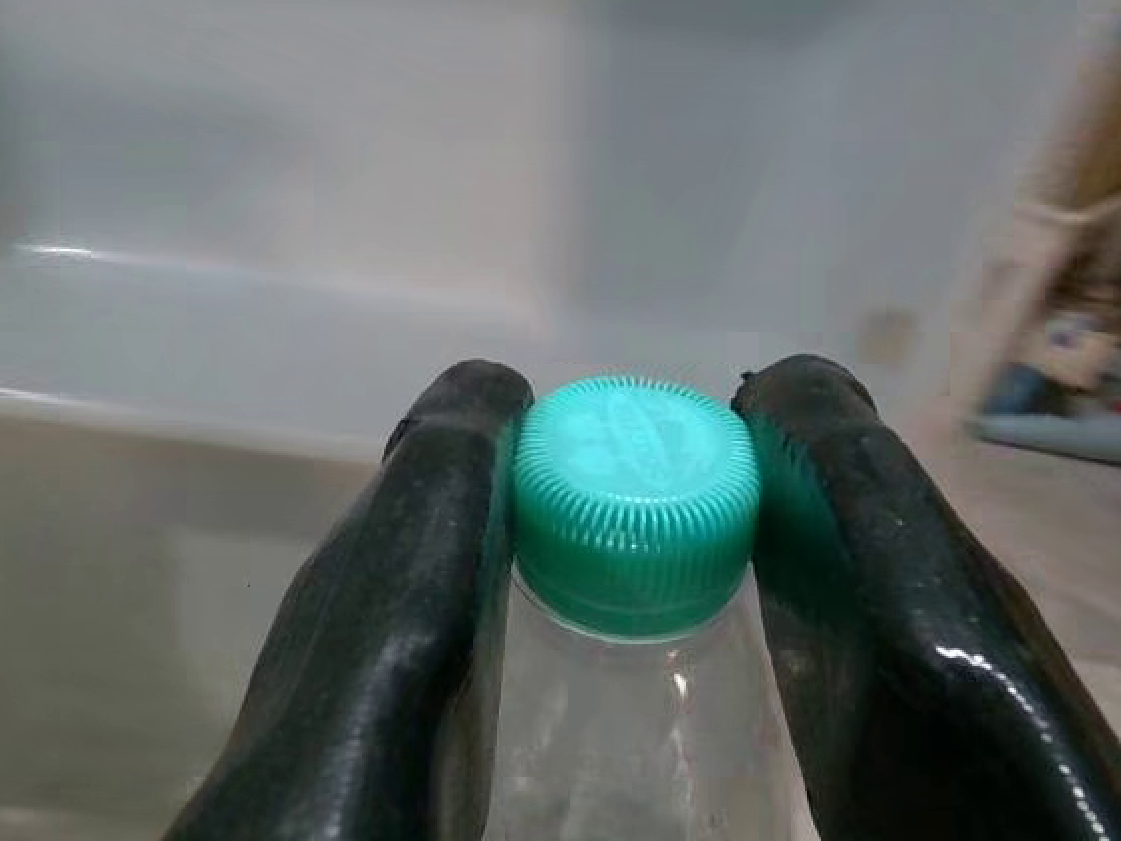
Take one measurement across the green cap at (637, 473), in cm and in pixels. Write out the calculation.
Real span ≈ 3.0 cm
Edge pixels: (637, 378), (637, 635)
Span in pixels = 635 - 378 = 257 px
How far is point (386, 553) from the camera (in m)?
0.06
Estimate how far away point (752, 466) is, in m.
0.09
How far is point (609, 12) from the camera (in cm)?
19.6
